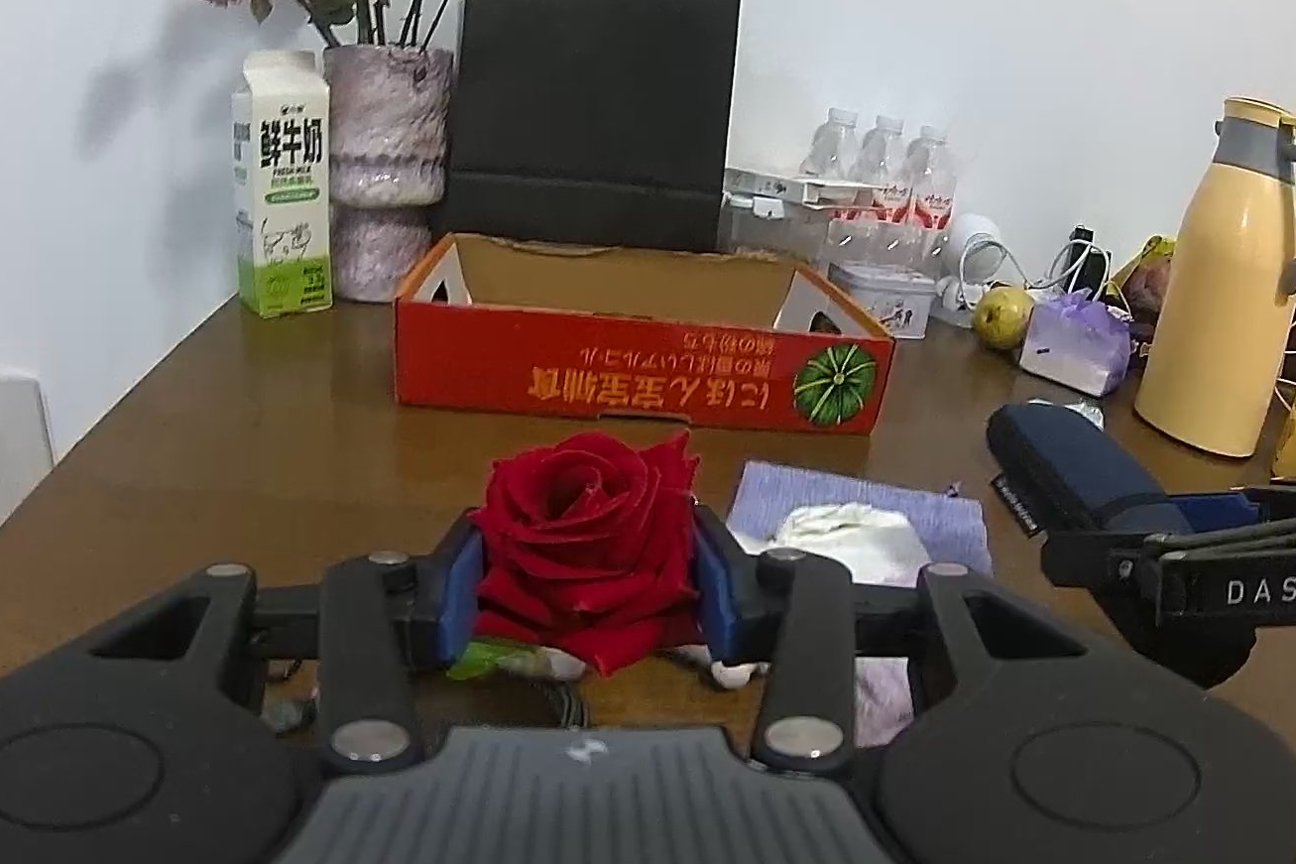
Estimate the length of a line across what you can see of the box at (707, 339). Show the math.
Actual span: about 31.7 cm
Edge pixels: (396, 316), (891, 353)
Span in pixels = sqrt((891 - 396)^2 + (353 - 316)^2) = 496 px
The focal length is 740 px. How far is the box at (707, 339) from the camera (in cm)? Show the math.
Depth = focal length * actual span / span in pixels = 740 * 31.7 / 496 = 47.3 cm
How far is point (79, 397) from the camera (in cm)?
77.6
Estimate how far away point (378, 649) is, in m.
0.077
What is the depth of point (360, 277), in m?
0.662
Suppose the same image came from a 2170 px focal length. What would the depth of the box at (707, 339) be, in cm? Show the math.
Depth = focal length * actual span / span in pixels = 2170 * 31.7 / 496 = 138.7 cm
